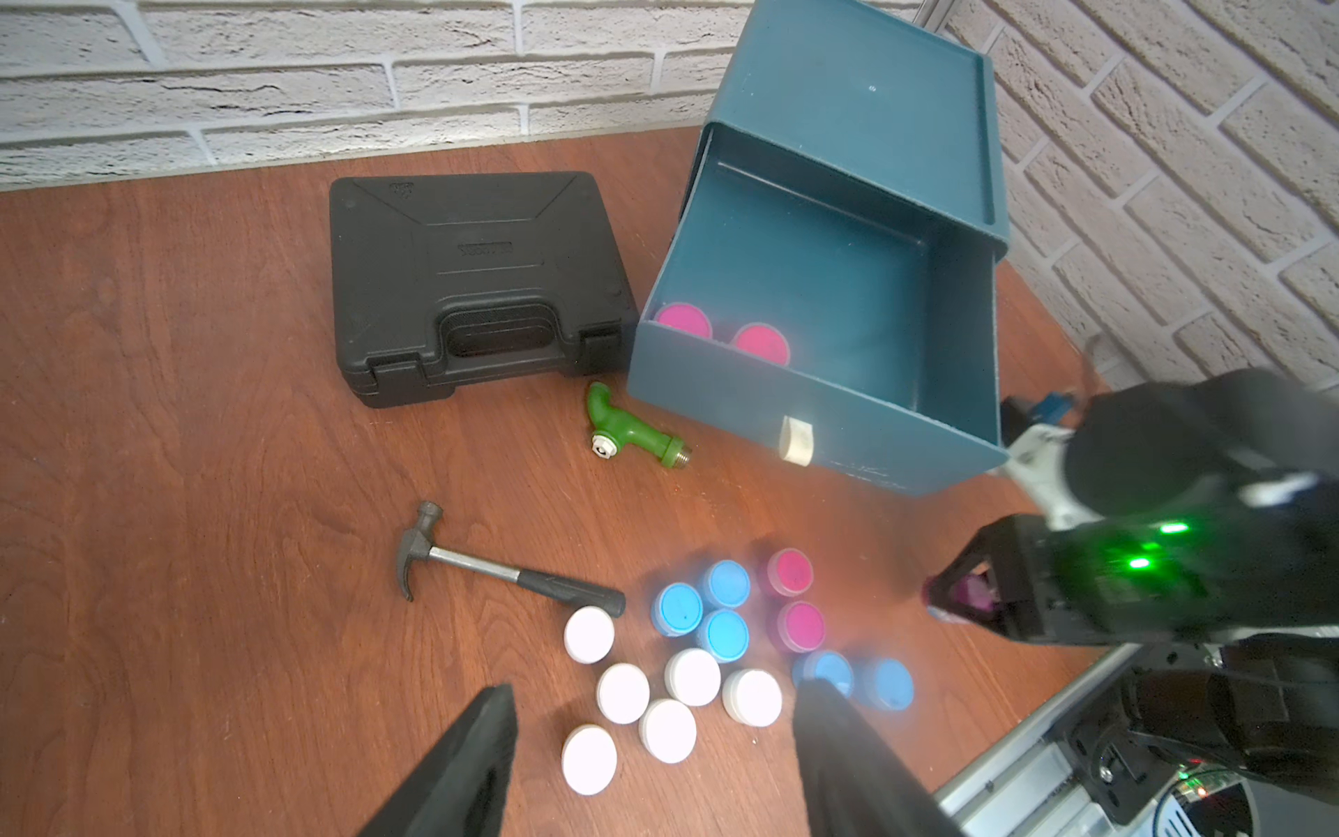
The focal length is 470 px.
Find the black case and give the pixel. (471, 276)
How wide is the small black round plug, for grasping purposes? small black round plug not visible
